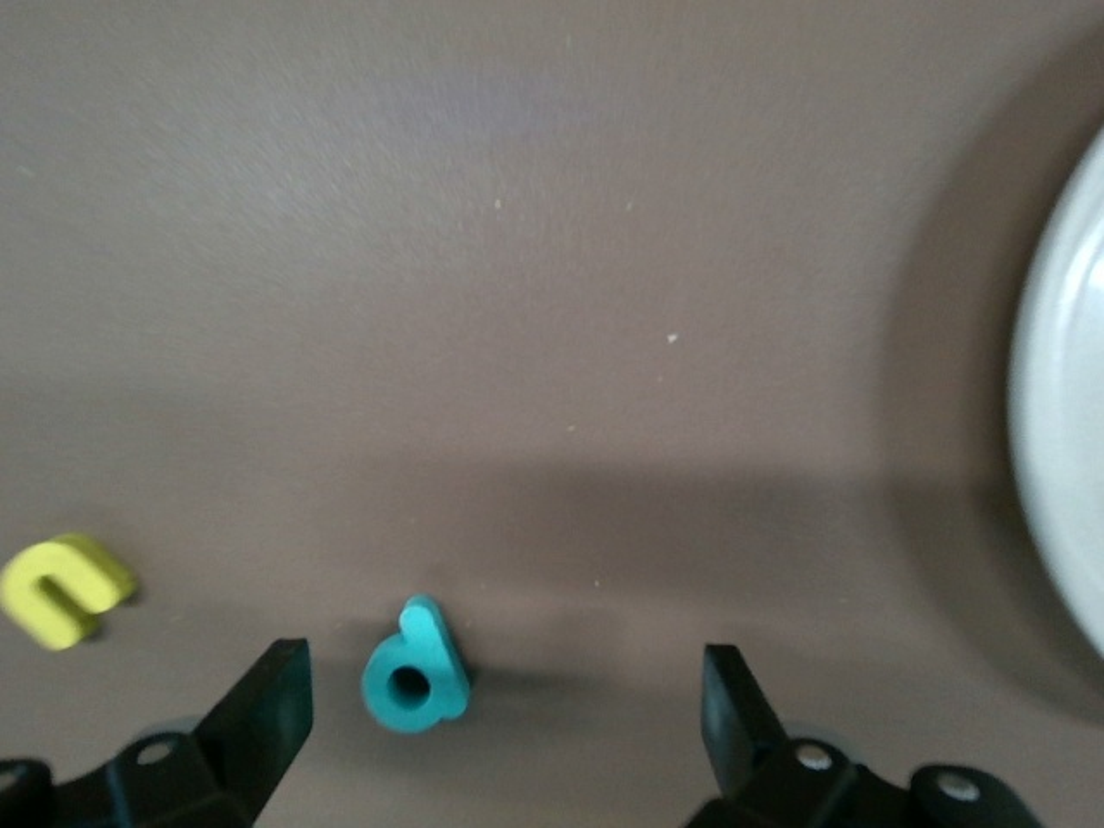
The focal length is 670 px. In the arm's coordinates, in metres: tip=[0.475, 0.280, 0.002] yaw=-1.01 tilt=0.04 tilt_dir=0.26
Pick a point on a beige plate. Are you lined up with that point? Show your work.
Beige plate: pixel (1063, 432)
Spot straight below the gripper: (514, 637)
Offset right in the picture ~ 0.126 m
Offset up in the picture ~ 0.056 m
Picture right, in the arm's axes = (cos(yaw), sin(yaw)) = (cos(-1.01), sin(-1.01)) = (0.532, -0.847)
Picture up, in the arm's axes = (-sin(yaw), cos(yaw)) = (0.847, 0.532)
Move = offset right * picture right + offset up * picture up = 0.126 * (0.532, -0.847) + 0.056 * (0.847, 0.532) = (0.114, -0.077) m
Goal = tip + move = (0.475, 0.280) + (0.114, -0.077) = (0.589, 0.203) m
Distance to move = sqrt(0.114**2 + (-0.077)**2) = 0.138 m
Lined up (within 0.02 m)? 0.138 >= 0.02, so no
